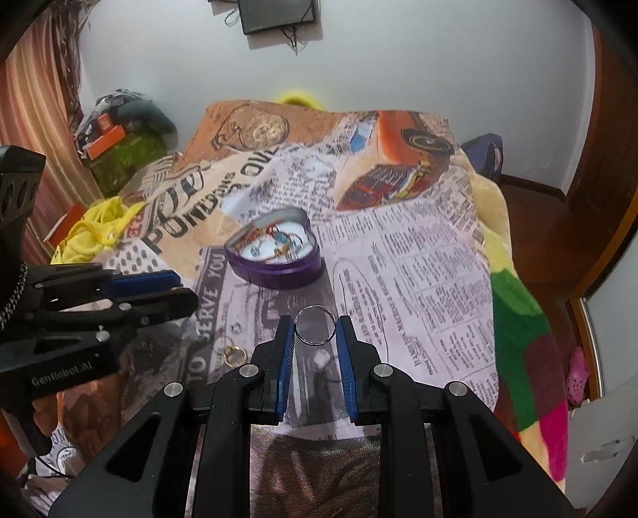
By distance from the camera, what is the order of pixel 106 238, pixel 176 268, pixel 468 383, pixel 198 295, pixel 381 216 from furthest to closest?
pixel 106 238, pixel 381 216, pixel 176 268, pixel 198 295, pixel 468 383

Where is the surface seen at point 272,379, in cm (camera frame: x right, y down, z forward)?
(-1.3, 3.9, 7.7)

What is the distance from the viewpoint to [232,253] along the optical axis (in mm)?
244

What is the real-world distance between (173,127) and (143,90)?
16.60 inches

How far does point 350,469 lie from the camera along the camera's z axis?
0.368 ft

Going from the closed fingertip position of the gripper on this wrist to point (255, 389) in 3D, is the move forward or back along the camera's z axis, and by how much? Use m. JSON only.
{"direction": "back", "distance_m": 0.057}

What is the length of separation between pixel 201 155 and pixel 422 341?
0.654 m

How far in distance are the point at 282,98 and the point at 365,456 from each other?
1.556 metres

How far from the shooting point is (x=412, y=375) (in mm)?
151

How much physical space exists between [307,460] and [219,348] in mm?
118

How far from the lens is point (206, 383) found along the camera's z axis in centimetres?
16.5

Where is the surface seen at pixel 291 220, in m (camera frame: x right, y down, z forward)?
(-0.024, -0.050, 0.285)

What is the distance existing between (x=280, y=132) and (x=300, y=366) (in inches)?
22.66

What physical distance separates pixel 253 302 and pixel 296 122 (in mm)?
571

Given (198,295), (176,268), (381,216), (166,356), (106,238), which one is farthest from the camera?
(106,238)

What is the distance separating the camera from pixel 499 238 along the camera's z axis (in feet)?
1.184

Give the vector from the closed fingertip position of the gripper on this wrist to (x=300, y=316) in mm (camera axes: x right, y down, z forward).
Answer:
(-10, 9, 79)

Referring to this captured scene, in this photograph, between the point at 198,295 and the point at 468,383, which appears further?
the point at 198,295

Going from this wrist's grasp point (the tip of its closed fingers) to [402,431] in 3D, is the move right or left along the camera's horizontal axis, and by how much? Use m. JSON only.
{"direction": "right", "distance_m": 0.023}

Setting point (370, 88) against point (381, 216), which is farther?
point (370, 88)

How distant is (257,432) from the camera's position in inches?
5.31

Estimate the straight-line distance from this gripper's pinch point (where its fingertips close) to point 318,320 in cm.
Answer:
7.5

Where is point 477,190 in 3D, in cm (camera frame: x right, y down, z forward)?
(32.1, -14.1, 38.1)

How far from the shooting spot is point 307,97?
118.5 centimetres

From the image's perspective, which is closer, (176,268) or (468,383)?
(468,383)

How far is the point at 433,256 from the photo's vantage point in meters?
0.239

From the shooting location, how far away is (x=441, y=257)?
0.238m
